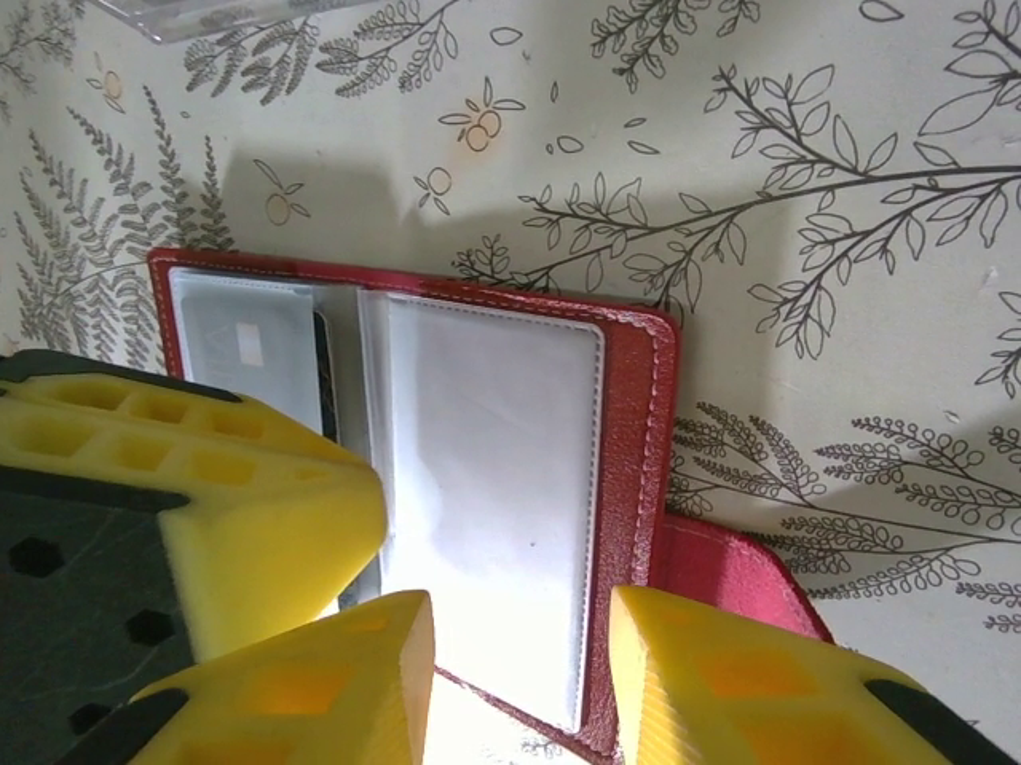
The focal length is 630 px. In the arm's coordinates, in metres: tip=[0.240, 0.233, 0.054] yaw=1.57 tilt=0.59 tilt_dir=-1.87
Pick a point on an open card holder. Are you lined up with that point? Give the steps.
Open card holder: at (646, 415)
Spot straight below the gripper: (621, 517)
Gap right in the picture ≈ 0.004 m
Gap up in the picture ≈ 0.022 m
Picture right, in the arm's axes = (cos(yaw), sin(yaw)) = (cos(1.57), sin(1.57)) = (0.001, 1.000)
Picture up, in the arm's axes = (-sin(yaw), cos(yaw)) = (-1.000, 0.001)
Move = gap right * picture right + gap up * picture up = 0.004 * (0.001, 1.000) + 0.022 * (-1.000, 0.001) = (-0.022, 0.004) m
Target = tip + move = (0.240, 0.233) + (-0.022, 0.004) = (0.218, 0.237) m
Length of the move = sqrt((-0.022)^2 + 0.004^2) = 0.022 m
Lined up (within 0.02 m)? 0.022 >= 0.02, so no
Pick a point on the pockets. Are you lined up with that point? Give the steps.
Pockets: at (496, 480)
Spot straight below the gripper: (621, 517)
Gap right in the picture ≈ -0.029 m
Gap up in the picture ≈ 0.002 m
Picture right, in the arm's axes = (cos(yaw), sin(yaw)) = (cos(1.57), sin(1.57)) = (0.001, 1.000)
Picture up, in the arm's axes = (-sin(yaw), cos(yaw)) = (-1.000, 0.001)
Move = gap right * picture right + gap up * picture up = -0.029 * (0.001, 1.000) + 0.002 * (-1.000, 0.001) = (-0.002, -0.029) m
Target = tip + move = (0.240, 0.233) + (-0.002, -0.029) = (0.238, 0.204) m
Length of the move = sqrt((-0.002)^2 + (-0.029)^2) = 0.029 m
Lined up (within 0.02 m)? 0.029 >= 0.02, so no
